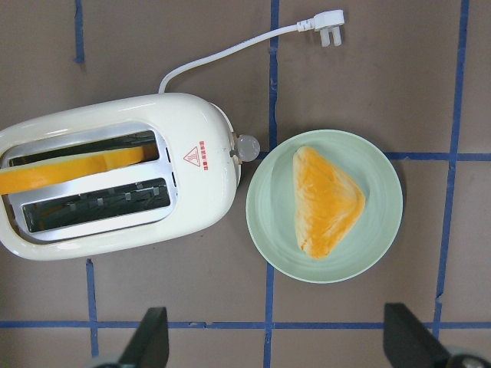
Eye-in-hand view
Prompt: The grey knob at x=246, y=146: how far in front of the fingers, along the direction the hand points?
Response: Roughly 174 mm.

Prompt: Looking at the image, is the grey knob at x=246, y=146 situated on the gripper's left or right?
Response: Left.

